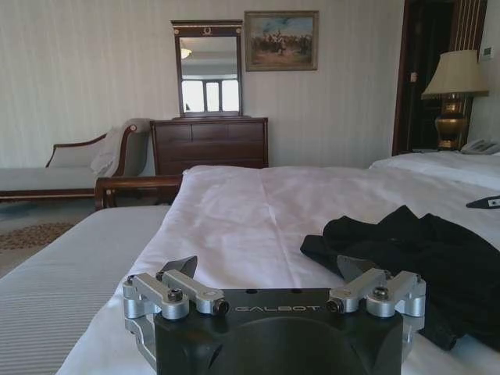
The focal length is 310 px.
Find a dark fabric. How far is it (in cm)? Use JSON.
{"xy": [457, 263], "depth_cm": 46.1}
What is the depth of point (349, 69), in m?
3.402
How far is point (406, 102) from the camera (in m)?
3.386
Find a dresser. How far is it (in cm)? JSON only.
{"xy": [186, 144], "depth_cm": 298.5}
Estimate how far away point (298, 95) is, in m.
3.428
